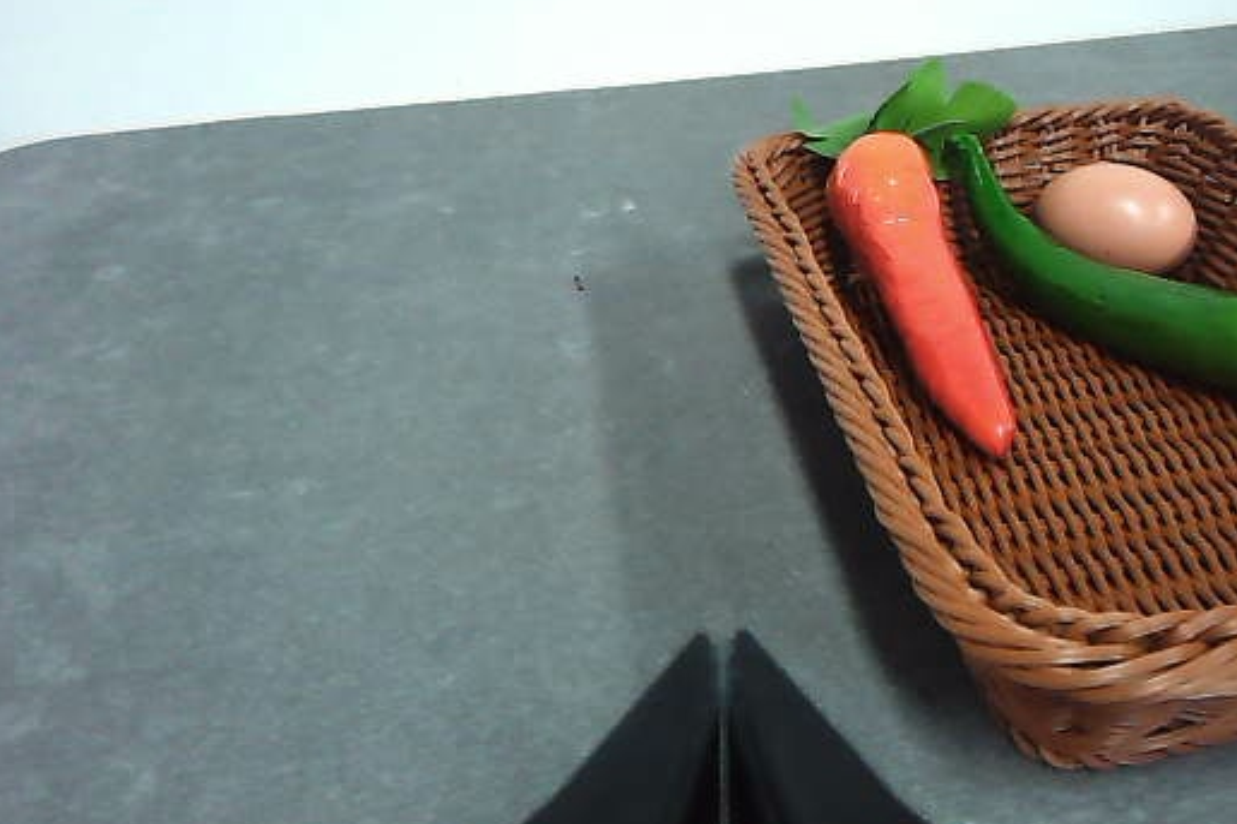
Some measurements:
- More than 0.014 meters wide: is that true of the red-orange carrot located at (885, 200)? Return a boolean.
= true
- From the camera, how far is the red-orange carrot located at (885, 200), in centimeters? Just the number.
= 38.6
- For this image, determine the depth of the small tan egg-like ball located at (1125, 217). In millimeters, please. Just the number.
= 408
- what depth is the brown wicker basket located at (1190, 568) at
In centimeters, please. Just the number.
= 29.6
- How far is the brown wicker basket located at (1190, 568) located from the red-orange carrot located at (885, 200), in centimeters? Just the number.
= 16.3
